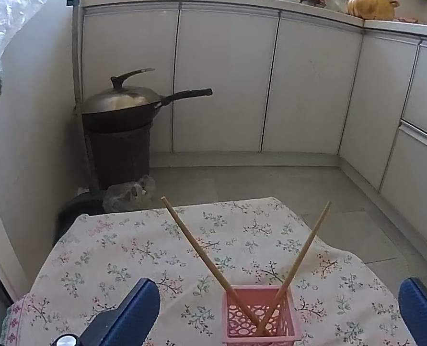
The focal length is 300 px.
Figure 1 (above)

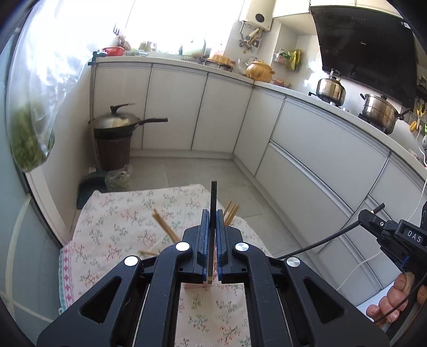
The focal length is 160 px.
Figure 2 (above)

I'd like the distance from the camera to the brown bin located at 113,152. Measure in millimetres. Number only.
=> 869
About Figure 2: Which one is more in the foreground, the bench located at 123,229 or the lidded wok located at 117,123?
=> bench
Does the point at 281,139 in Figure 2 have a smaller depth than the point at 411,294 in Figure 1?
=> nope
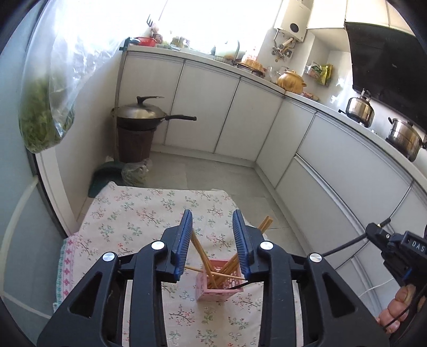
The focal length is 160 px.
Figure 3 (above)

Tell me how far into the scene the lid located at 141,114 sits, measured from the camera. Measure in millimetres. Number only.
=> 785
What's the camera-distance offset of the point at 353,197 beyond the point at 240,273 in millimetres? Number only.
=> 290
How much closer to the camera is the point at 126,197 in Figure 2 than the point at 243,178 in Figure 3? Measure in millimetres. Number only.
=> 828
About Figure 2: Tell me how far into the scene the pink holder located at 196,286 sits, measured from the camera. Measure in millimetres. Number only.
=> 347
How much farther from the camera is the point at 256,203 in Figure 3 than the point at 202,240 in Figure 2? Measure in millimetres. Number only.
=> 1045
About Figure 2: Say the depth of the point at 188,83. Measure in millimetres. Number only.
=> 1043
